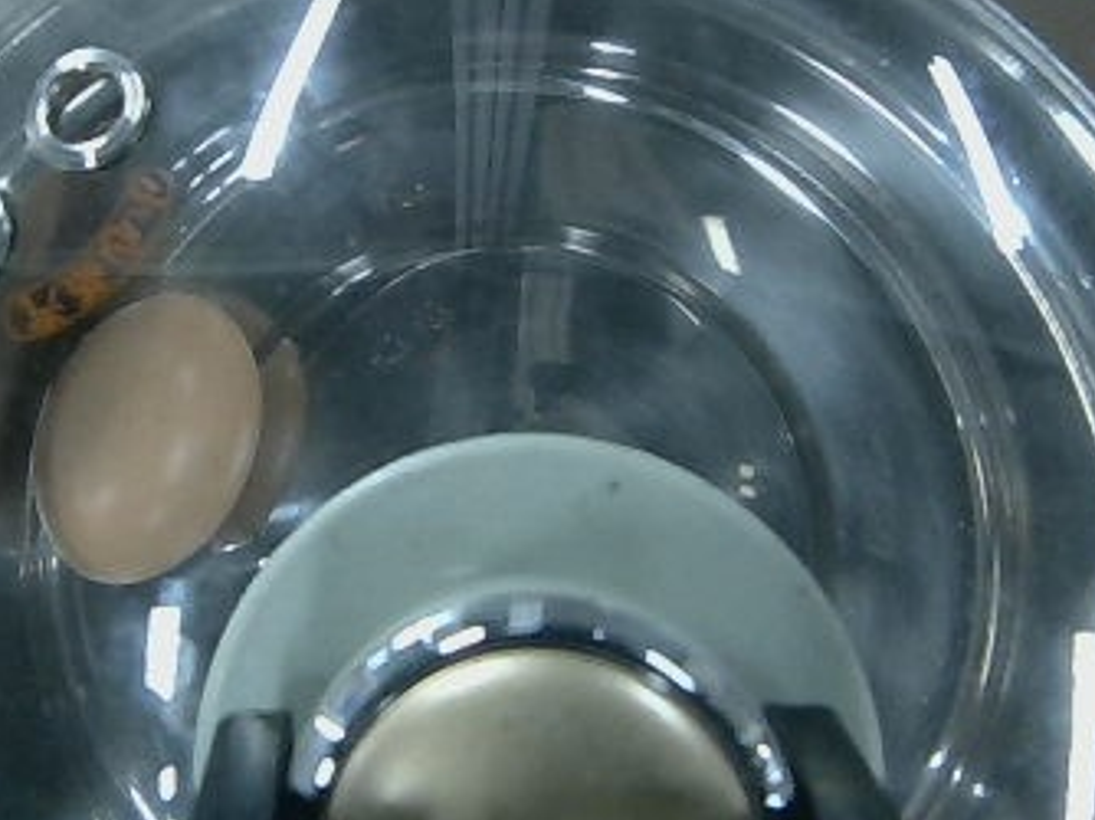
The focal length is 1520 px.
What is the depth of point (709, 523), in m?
0.160
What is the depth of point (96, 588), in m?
0.278
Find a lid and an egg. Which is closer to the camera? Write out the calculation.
Lid: at (509, 47), depth ≈ 24.9 cm
Egg: at (145, 444), depth ≈ 28.0 cm
Depths: 24.9 < 28.0
Answer: lid
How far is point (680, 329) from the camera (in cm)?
28.8
